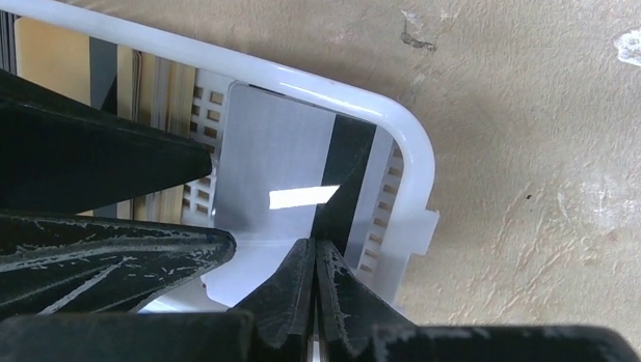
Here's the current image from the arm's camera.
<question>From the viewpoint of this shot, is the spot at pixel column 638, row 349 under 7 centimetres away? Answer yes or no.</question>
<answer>No</answer>
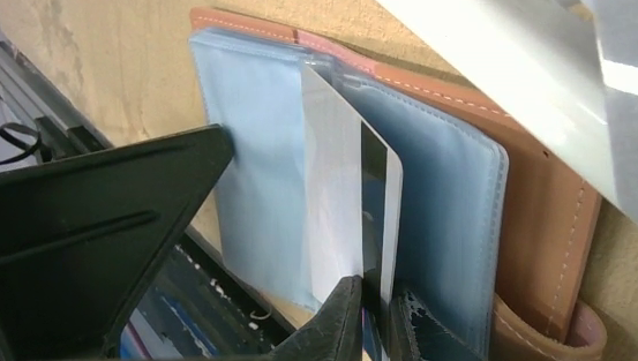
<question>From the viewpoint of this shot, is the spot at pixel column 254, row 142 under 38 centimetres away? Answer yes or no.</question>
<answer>Yes</answer>
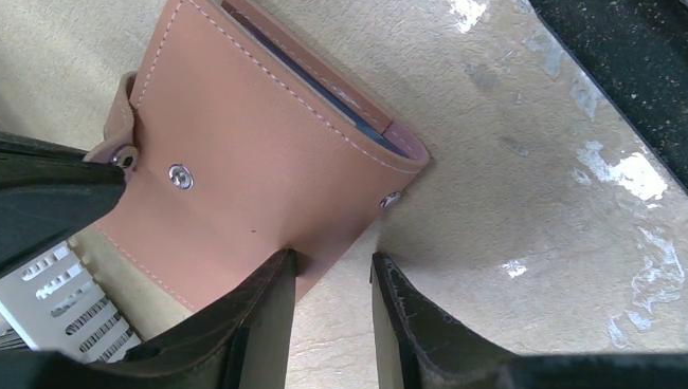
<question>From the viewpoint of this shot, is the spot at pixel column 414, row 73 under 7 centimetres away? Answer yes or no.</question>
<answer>No</answer>
